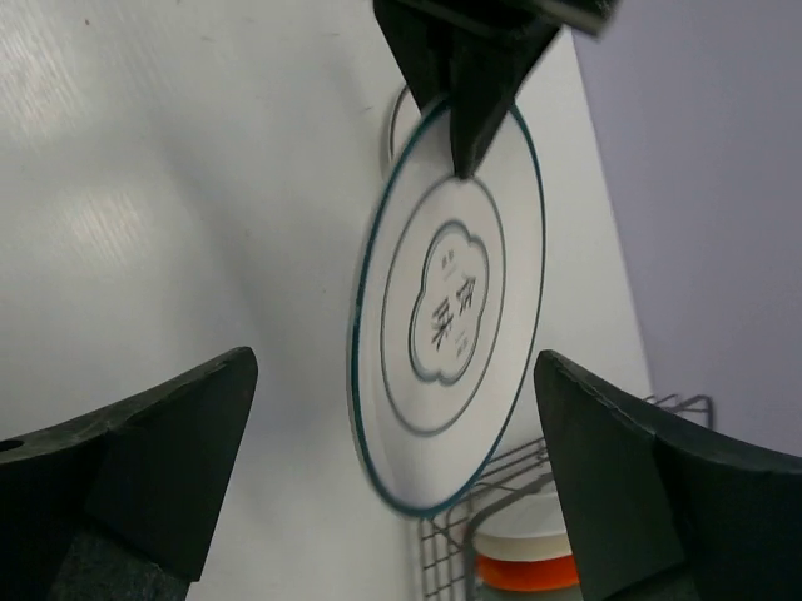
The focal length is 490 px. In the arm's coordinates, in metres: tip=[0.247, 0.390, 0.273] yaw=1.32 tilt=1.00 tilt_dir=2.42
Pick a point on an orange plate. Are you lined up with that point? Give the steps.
Orange plate: at (519, 576)
Going straight down, the gripper lands at: (362, 353)
Offset right in the image ≈ 0.237 m
Offset up in the image ≈ -0.230 m
Image right, in the arm's axes = (cos(yaw), sin(yaw)) = (cos(1.32), sin(1.32)) = (0.248, 0.969)
Image up, in the arm's axes = (-sin(yaw), cos(yaw)) = (-0.969, 0.248)
Move = offset right × image right + offset up × image up = 0.237 × (0.248, 0.969) + (-0.230) × (-0.969, 0.248) = (0.282, 0.173) m
New position = tip + move = (0.247, 0.390) + (0.282, 0.173) = (0.529, 0.563) m
Length of the move = √(0.282² + 0.173²) = 0.331 m
Lined up (within 0.02 m)? 0.331 ≥ 0.02, so no
